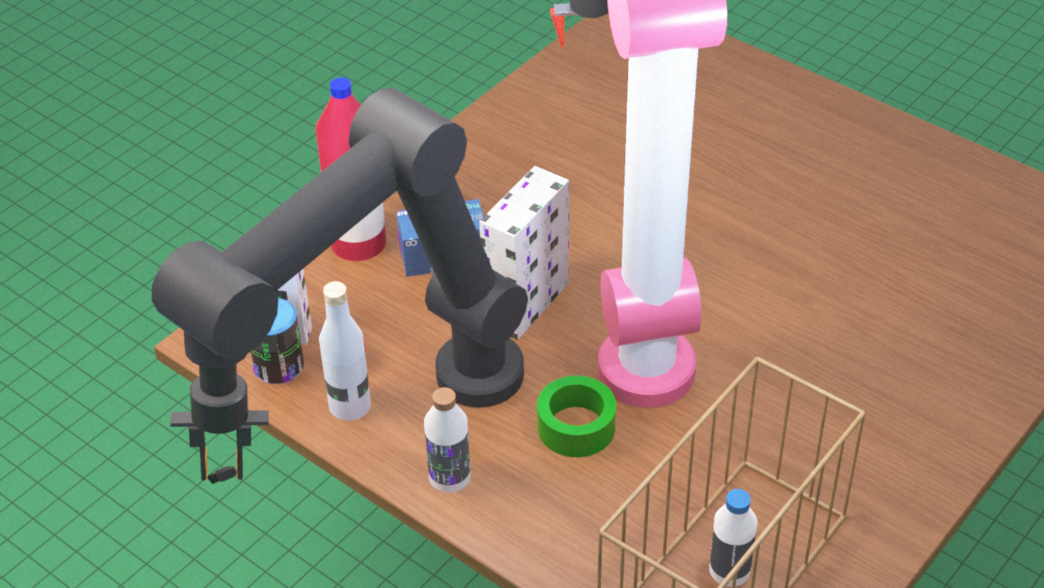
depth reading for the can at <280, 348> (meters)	2.38
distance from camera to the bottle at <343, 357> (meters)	2.29
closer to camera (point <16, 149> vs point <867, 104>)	point <867, 104>
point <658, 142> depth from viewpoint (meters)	2.08
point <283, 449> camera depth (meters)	3.14
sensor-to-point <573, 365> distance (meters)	2.45
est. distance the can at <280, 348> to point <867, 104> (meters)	1.13
